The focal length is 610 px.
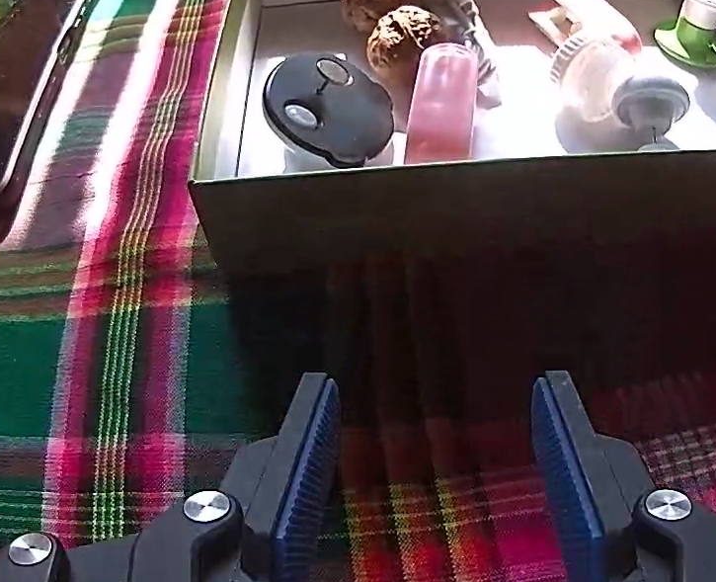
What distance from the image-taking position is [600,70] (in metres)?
0.172

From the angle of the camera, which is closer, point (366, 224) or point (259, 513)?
point (259, 513)

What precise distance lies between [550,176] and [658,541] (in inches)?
3.54

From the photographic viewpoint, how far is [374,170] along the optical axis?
0.131 meters

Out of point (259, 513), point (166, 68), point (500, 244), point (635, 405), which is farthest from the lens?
point (166, 68)

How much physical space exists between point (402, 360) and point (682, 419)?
71 mm

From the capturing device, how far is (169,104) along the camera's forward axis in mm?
209

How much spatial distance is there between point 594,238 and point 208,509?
124 millimetres

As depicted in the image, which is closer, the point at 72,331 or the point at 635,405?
the point at 635,405

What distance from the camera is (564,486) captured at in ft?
0.294

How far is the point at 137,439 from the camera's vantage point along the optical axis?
0.140 m

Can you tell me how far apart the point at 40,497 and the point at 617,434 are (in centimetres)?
14.1

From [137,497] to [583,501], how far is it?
10.0 centimetres

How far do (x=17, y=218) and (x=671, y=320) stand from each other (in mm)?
205

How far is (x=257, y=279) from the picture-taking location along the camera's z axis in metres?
0.162

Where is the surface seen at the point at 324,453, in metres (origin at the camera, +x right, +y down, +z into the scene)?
(-0.006, 0.029, 0.108)

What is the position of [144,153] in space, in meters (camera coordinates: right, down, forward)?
(-0.073, -0.045, 0.194)

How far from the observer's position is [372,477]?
0.131 meters

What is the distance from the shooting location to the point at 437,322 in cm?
15.2

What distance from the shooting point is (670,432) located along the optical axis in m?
0.129

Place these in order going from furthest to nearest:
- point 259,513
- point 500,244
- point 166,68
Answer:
point 166,68 > point 500,244 > point 259,513

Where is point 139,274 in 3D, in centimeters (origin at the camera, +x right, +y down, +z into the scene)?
(-6.3, -0.4, 16.6)

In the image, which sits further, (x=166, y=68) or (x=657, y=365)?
(x=166, y=68)
